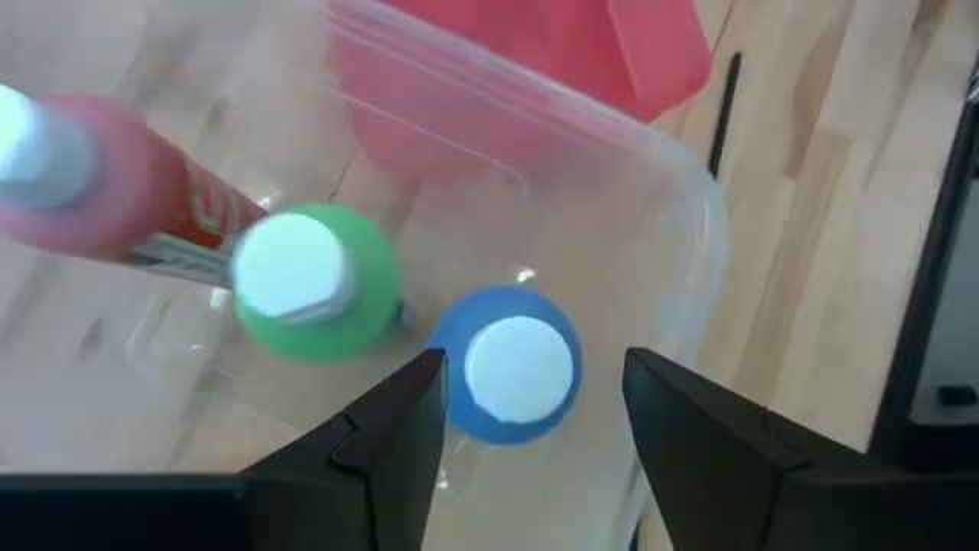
Along the gripper's pointing direction, the pink bottle at (x=106, y=175) lies ahead of the fingertips by 46 millimetres.
Seen from the wrist camera, the green bottle at (x=314, y=283) sits off the gripper axis vertically, at 13 millimetres up.
To point right at the blue bottle at (x=505, y=368), I need to shift 7 millimetres left and 8 millimetres down.
Relative to my fingers, the green bottle at (x=314, y=283) is on my left.
Lining the jaws up with the pink bottle at (x=106, y=175) requires a translation of 122 millimetres left and 36 millimetres up.
